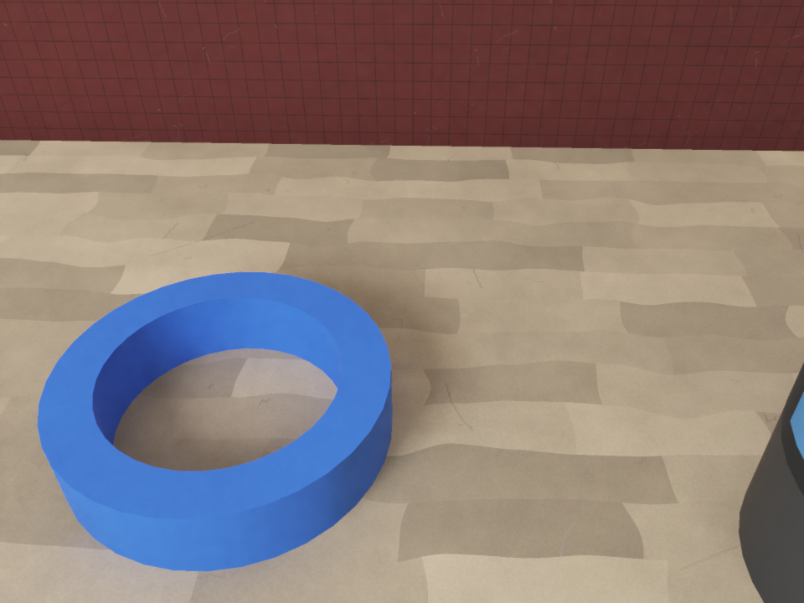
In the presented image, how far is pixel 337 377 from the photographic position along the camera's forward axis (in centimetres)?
25.5

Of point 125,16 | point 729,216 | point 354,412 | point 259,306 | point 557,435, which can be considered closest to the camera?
point 354,412

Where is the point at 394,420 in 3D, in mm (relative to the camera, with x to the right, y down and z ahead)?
(-3, 40, 248)

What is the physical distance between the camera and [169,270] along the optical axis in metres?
0.316

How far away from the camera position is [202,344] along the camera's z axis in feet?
0.889

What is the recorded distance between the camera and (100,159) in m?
0.394

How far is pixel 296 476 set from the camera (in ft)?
0.660

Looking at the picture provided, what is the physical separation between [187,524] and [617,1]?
22.05 inches

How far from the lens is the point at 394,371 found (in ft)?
0.875

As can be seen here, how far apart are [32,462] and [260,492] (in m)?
0.088

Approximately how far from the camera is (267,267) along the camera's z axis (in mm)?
317

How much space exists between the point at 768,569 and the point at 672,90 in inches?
21.24

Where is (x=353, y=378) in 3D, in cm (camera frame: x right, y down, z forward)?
(-1.5, 2.4, 23.0)

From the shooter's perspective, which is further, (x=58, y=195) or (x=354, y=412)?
(x=58, y=195)

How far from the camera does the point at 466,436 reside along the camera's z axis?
0.796 ft

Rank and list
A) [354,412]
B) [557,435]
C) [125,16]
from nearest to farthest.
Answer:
[354,412], [557,435], [125,16]

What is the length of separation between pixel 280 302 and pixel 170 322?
3.8 centimetres

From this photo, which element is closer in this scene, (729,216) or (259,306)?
(259,306)

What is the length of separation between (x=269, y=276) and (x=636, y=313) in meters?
0.141

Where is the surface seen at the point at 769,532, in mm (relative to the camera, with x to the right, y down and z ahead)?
(95, 59, 192)

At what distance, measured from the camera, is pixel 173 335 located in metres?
0.262

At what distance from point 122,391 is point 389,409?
91 mm

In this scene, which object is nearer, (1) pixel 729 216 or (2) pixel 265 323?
(2) pixel 265 323
